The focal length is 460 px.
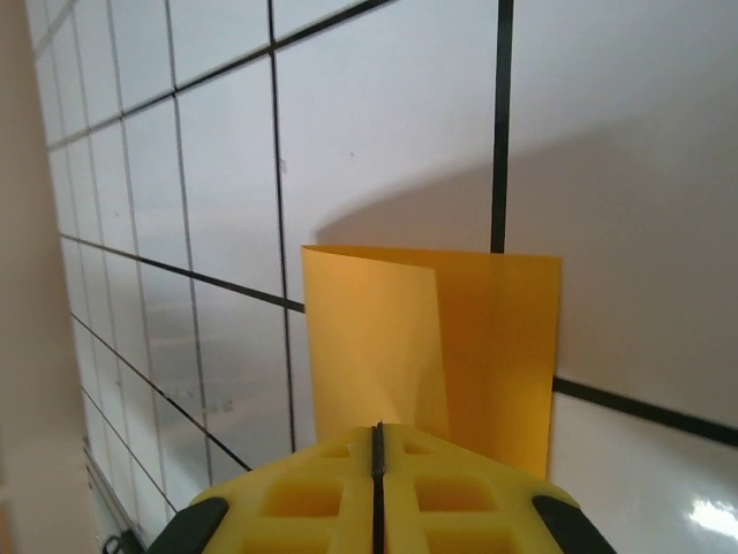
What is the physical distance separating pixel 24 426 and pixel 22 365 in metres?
0.084

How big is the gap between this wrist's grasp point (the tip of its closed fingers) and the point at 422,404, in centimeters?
4.2

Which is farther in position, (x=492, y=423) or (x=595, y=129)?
(x=492, y=423)

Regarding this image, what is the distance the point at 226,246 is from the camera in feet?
0.738

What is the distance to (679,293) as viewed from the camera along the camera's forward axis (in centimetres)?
8.7

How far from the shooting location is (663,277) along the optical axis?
0.088m

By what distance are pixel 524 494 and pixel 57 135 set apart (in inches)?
23.09

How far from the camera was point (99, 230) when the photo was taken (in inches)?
16.05

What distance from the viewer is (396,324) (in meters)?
0.135

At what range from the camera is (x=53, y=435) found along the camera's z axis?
613 mm

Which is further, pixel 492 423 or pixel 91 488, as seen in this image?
pixel 91 488

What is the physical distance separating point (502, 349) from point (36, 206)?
0.637 m

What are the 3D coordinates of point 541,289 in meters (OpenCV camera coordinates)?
(0.040, 0.002, 0.106)

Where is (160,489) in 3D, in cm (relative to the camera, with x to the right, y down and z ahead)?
(-17.7, 17.7, 38.4)

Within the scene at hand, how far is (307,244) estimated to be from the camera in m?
0.174

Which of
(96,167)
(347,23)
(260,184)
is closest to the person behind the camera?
(347,23)

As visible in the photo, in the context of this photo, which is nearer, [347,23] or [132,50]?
[347,23]

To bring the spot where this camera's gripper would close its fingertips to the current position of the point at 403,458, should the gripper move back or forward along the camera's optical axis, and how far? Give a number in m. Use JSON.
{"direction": "back", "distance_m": 0.019}

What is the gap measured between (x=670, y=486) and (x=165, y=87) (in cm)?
28.1

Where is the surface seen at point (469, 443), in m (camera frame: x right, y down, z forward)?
(0.028, 0.045, 0.127)

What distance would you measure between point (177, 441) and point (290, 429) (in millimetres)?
169

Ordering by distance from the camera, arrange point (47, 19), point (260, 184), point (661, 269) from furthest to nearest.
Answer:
point (47, 19) > point (260, 184) > point (661, 269)

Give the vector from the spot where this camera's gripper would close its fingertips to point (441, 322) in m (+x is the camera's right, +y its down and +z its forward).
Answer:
(0.018, -0.023, 0.034)

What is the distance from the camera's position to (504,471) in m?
0.070

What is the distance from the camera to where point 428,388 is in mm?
130

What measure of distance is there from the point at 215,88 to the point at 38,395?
578 millimetres

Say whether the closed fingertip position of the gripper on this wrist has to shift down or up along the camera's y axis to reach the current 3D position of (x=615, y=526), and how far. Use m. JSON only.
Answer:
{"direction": "down", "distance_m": 0.021}
